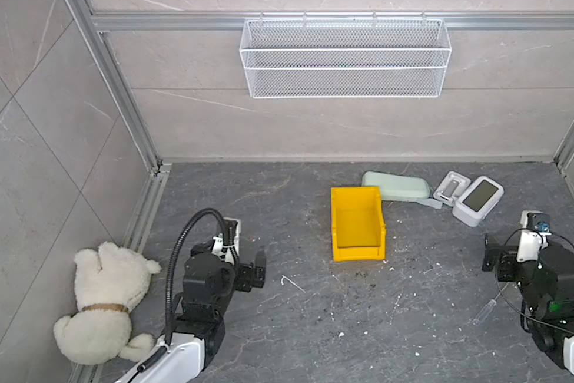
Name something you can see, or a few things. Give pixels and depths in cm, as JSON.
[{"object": "white teddy bear", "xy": [112, 278], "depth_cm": 89.2}, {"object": "small white open box", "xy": [448, 191], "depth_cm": 114.4}, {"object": "yellow plastic bin", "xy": [359, 233], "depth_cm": 111.2}, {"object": "white wire mesh basket", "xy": [274, 66], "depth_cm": 102.4}, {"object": "white digital display device", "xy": [483, 197], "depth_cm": 109.4}]
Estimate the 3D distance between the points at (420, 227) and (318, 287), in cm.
30.4
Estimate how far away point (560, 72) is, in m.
1.057
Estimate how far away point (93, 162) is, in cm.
99.5
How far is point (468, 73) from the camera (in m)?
1.056
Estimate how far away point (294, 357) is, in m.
0.881
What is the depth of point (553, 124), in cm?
118.8
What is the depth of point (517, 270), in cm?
76.8
